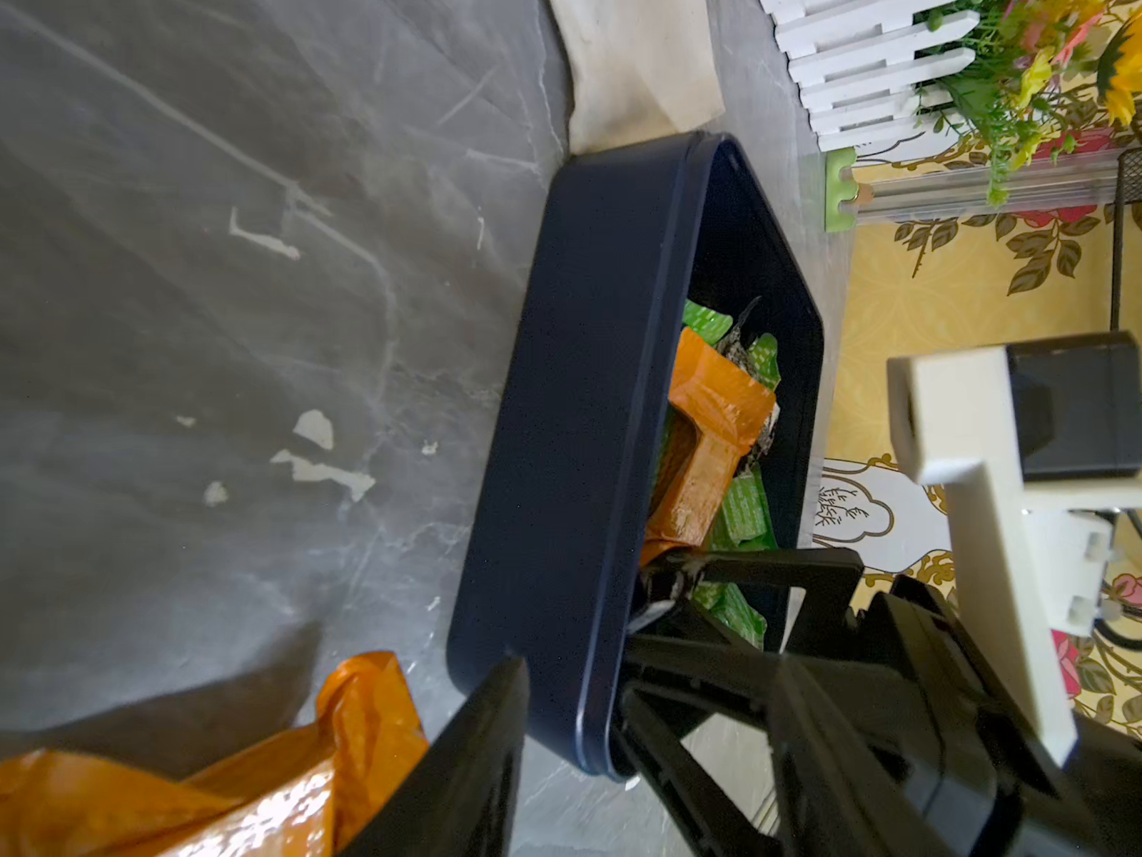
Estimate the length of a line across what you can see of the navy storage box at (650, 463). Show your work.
Physical span ≈ 17.6 cm
Opposite edges: (581, 768), (725, 135)
Span in the image = sqrt((725 - 581)^2 + (768 - 135)^2) = 649 px
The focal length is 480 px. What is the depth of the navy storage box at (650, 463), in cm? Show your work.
Depth = focal length * physical span / span in the image = 480 * 17.6 / 649 = 13.0 cm
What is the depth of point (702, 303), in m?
0.243
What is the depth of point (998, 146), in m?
0.367
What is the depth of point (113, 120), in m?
0.081
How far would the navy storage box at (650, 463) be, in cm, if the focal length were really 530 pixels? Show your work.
Depth = focal length * physical span / span in the image = 530 * 17.6 / 649 = 14.4 cm
